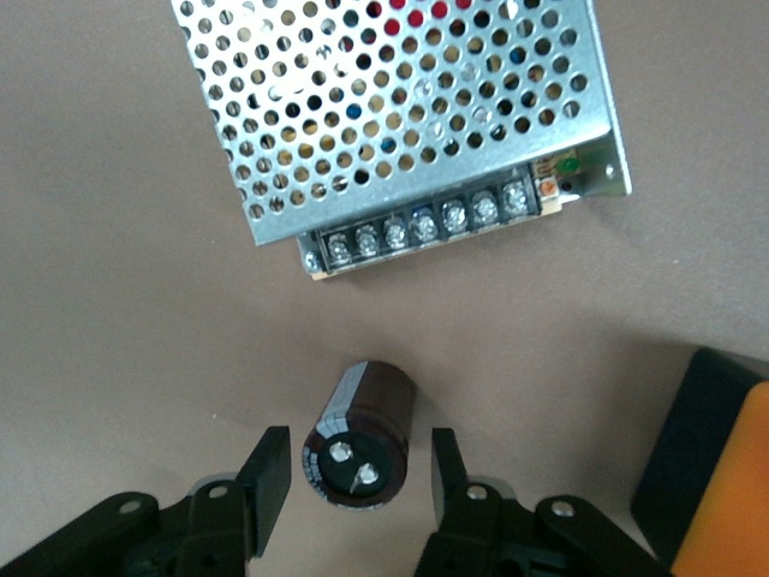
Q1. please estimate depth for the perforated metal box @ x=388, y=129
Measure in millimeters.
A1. About 112 mm.

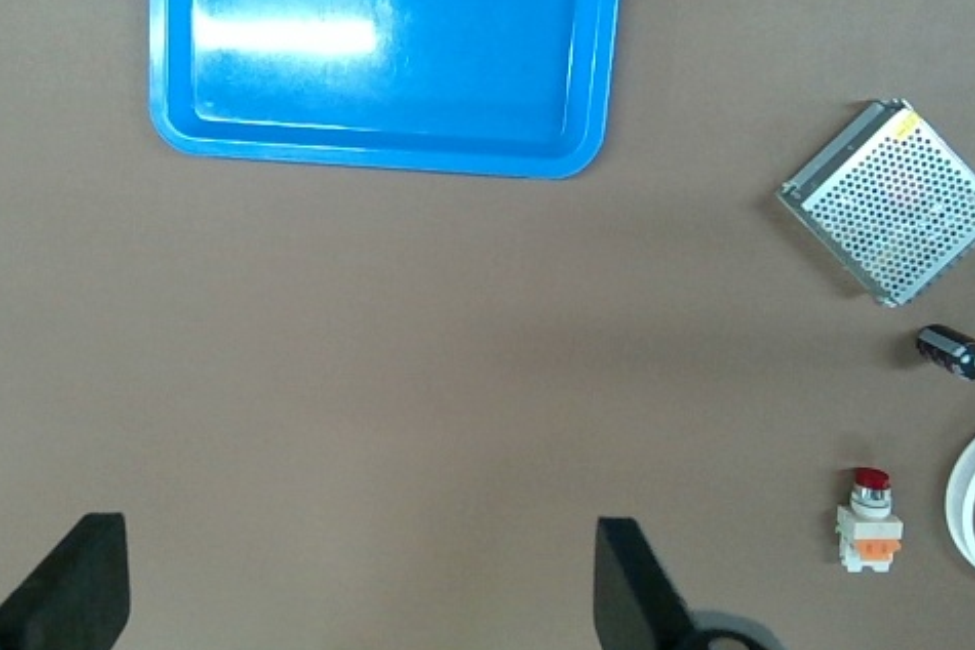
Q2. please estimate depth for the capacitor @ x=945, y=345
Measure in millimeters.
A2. About 585 mm.

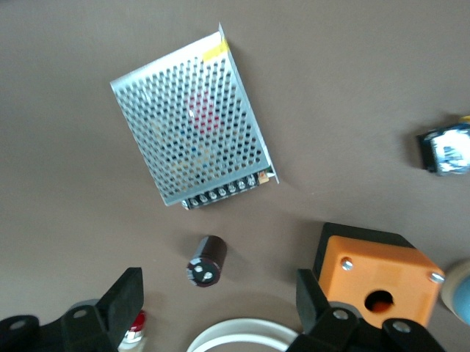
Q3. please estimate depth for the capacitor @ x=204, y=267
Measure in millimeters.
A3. About 239 mm.

